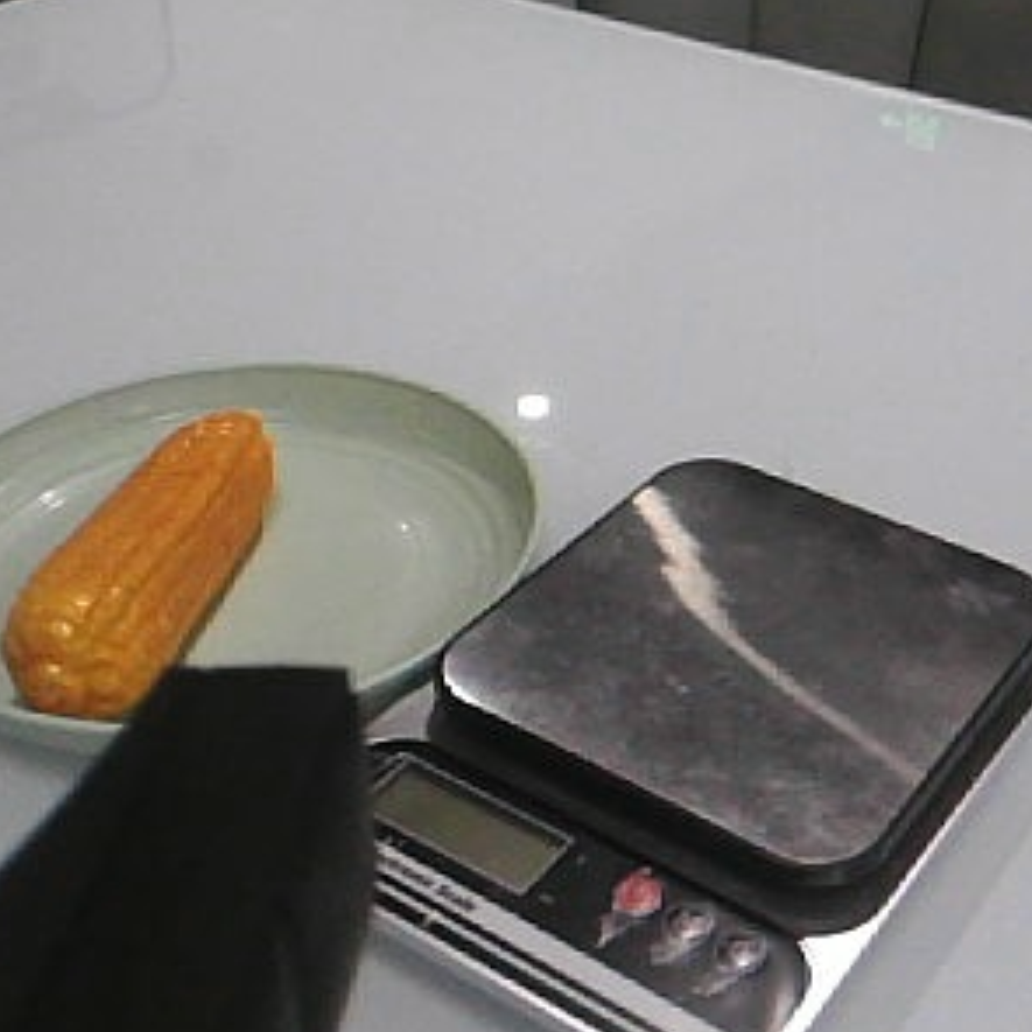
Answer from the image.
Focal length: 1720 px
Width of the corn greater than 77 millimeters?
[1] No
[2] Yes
1

